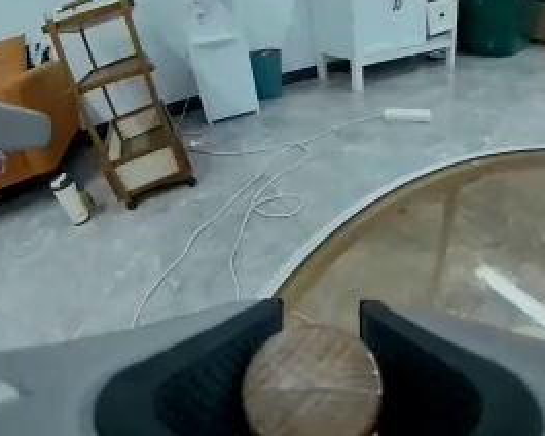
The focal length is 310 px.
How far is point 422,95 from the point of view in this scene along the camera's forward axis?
144.9 cm

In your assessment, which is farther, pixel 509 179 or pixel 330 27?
pixel 330 27

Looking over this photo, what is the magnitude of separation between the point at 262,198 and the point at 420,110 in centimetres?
86.3

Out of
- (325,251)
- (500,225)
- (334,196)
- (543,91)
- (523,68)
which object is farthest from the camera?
(523,68)

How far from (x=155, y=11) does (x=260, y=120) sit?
2.825ft

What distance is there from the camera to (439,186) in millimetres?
271

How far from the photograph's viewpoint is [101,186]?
127.8 cm

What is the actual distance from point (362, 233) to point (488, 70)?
7.172 ft

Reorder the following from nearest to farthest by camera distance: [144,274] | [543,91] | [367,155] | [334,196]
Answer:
1. [144,274]
2. [334,196]
3. [367,155]
4. [543,91]

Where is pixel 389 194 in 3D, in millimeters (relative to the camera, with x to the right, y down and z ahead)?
(103, -19, 260)

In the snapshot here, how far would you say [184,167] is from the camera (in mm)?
1110

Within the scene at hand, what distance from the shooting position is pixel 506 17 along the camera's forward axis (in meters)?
1.58

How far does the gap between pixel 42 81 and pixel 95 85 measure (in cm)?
64.4

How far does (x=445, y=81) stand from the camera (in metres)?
1.57

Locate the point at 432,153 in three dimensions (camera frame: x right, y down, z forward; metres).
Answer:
(0.593, -0.225, 1.030)

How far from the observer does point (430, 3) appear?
1.46 meters

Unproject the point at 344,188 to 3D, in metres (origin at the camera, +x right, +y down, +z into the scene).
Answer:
(0.231, -0.093, 0.981)

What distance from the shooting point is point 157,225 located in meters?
1.01

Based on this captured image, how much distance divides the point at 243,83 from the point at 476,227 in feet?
4.77

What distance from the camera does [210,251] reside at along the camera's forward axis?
88.2cm

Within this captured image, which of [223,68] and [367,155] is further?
[223,68]

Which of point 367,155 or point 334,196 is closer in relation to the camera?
point 334,196

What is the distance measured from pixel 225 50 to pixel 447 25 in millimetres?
1495
